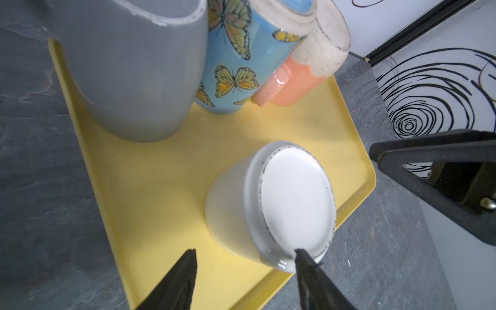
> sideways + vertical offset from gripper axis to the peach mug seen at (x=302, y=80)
right 7.0 centimetres, then up 7.2 centimetres
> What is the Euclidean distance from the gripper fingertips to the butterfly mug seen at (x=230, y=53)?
around 12.5 centimetres
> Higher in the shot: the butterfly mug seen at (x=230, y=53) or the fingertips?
the butterfly mug seen at (x=230, y=53)
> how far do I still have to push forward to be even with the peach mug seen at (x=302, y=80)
around 15.8 centimetres
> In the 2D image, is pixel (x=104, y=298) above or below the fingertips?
below
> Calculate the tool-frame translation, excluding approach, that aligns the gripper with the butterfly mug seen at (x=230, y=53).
left 0.9 centimetres, then up 9.5 centimetres
